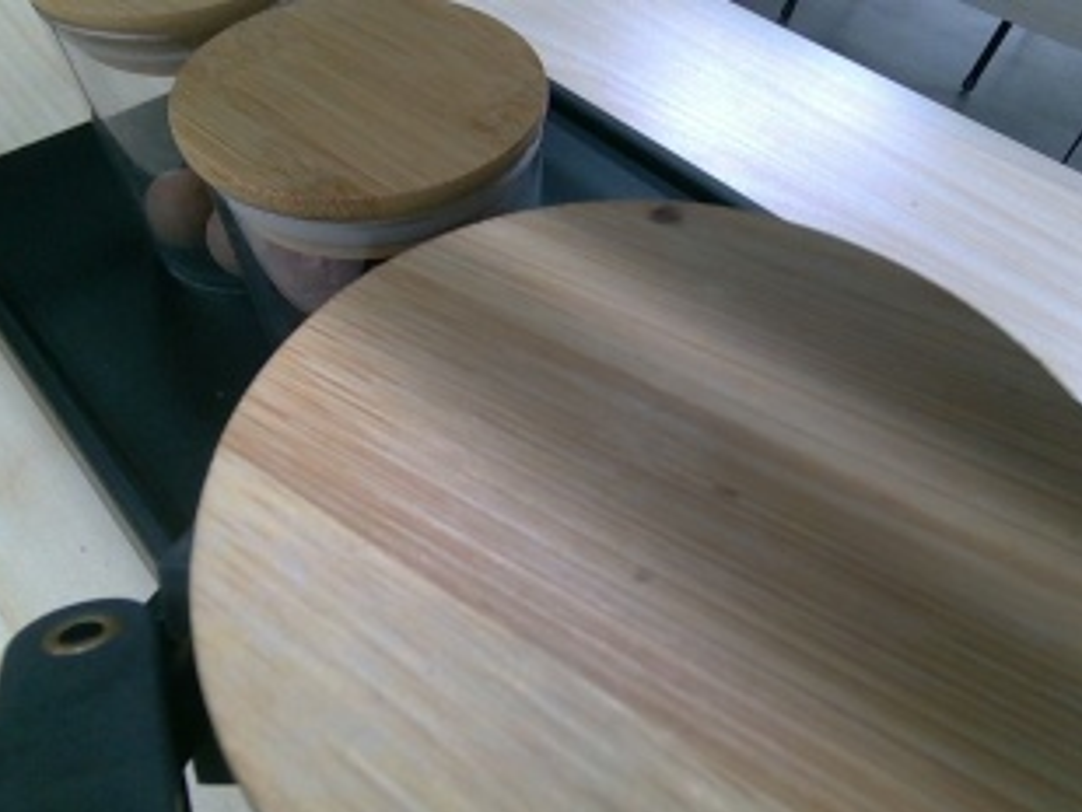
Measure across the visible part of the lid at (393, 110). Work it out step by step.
True size ≈ 6.5 cm
Edges: (173, 110), (544, 110)
Size in the image = 544 - 173 = 371 px
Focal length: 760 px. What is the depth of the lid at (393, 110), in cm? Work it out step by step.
Depth = focal length × true size / size in the image = 760 × 6.5 / 371 = 13.3 cm
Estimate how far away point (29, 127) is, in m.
0.29
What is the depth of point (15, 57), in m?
0.32
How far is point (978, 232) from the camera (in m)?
0.28
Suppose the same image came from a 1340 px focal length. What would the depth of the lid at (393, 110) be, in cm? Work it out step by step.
Depth = focal length × true size / size in the image = 1340 × 6.5 / 371 = 23.5 cm
